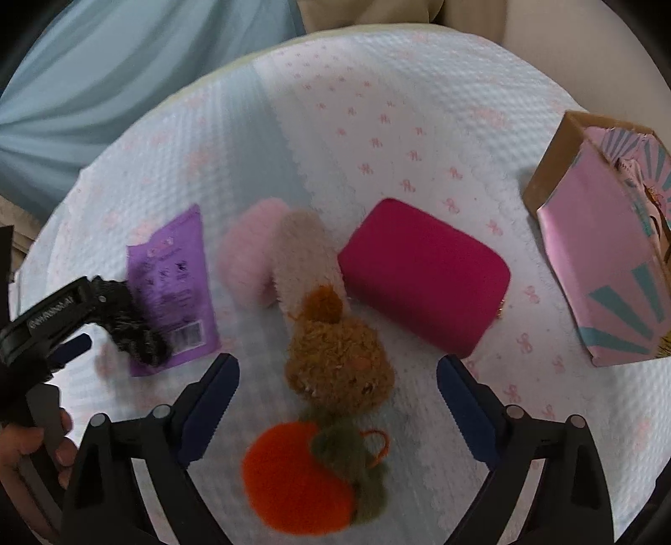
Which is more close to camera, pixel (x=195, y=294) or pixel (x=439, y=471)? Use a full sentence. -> Between pixel (x=195, y=294) and pixel (x=439, y=471), the one that comes first in depth is pixel (x=439, y=471).
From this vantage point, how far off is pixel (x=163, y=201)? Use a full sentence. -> The photo places pixel (x=163, y=201) at a depth of 225 millimeters.
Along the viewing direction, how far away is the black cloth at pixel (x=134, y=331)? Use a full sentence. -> Looking through the camera, the black cloth at pixel (x=134, y=331) is about 160 millimeters away.
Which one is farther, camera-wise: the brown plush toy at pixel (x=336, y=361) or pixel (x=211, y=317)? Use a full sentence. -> As for the brown plush toy at pixel (x=336, y=361) and pixel (x=211, y=317), the farther away is pixel (x=211, y=317).
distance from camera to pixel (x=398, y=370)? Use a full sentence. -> From the viewpoint of this photo, pixel (x=398, y=370) is 144 millimeters away.
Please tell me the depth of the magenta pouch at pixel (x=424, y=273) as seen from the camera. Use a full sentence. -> The magenta pouch at pixel (x=424, y=273) sits 122 millimeters from the camera.
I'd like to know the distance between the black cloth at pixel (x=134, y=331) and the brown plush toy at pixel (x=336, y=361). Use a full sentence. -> The black cloth at pixel (x=134, y=331) and the brown plush toy at pixel (x=336, y=361) sit about 171 millimeters from each other.
